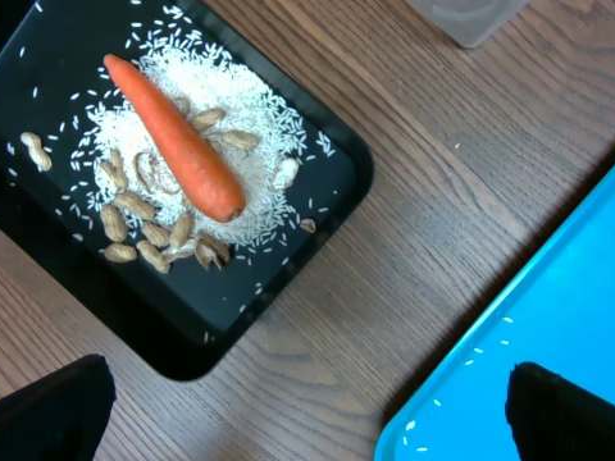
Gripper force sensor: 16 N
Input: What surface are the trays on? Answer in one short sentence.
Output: The trays are on a brown wood-grain surface.
Input: Give the depth of the black tray at (286, 243) relative to the camera. Report lengths in cm. Answer in JSON.
Output: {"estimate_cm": 27.4}
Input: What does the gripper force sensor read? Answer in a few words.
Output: 16 N
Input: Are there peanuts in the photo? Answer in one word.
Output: Yes
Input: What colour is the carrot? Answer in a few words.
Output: Orange
